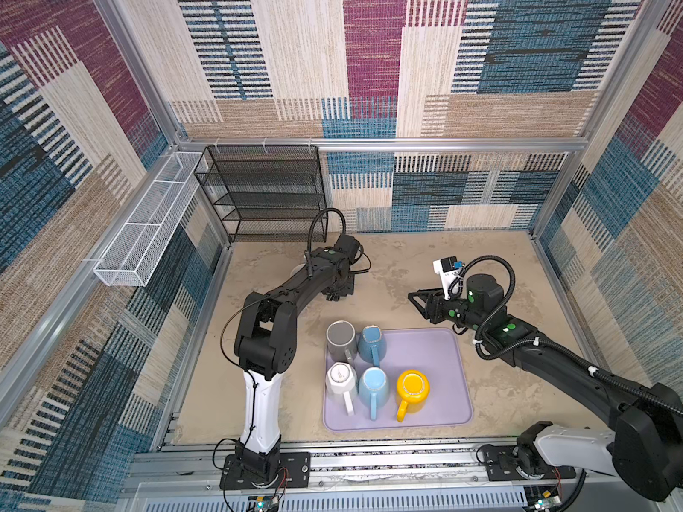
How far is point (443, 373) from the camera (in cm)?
88.4
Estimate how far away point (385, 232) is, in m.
1.263
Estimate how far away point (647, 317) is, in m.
0.779
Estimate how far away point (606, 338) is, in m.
0.918
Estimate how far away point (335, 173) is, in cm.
107.6
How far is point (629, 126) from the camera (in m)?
0.819
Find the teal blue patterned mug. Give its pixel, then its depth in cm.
(372, 346), 84.8 cm
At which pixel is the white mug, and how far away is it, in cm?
(341, 382), 76.9 cm
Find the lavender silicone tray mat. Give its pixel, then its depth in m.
(422, 381), 0.782 m
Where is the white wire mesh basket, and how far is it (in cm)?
(137, 248), 73.4 cm
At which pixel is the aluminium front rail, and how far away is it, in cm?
(182, 476), 75.8 cm
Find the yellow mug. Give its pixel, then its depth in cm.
(413, 387), 77.1 cm
